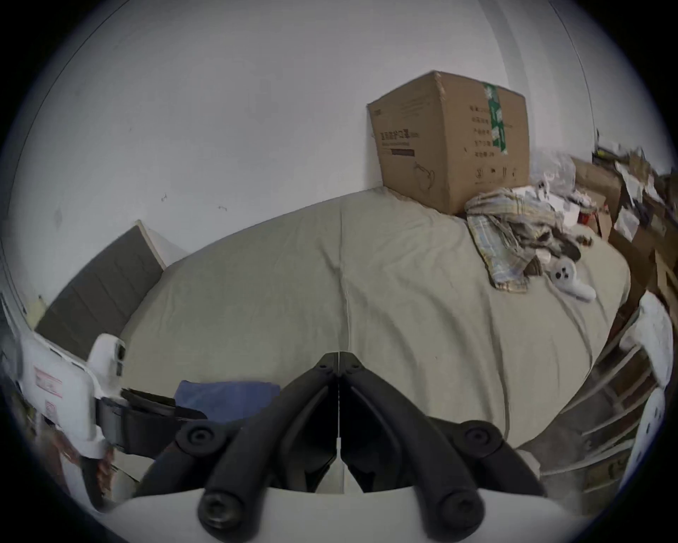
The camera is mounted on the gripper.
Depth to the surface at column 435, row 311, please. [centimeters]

~31.7 centimeters.

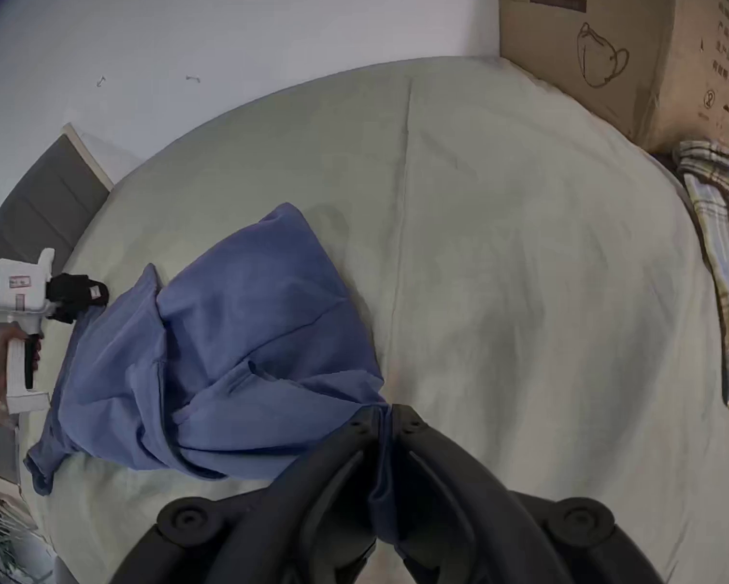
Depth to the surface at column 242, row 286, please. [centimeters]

~18.8 centimeters.

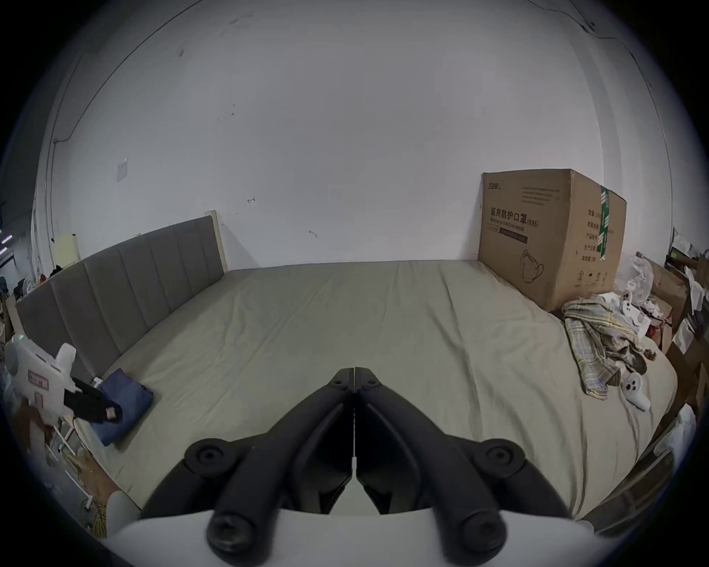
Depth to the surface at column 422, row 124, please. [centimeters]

~81.4 centimeters.

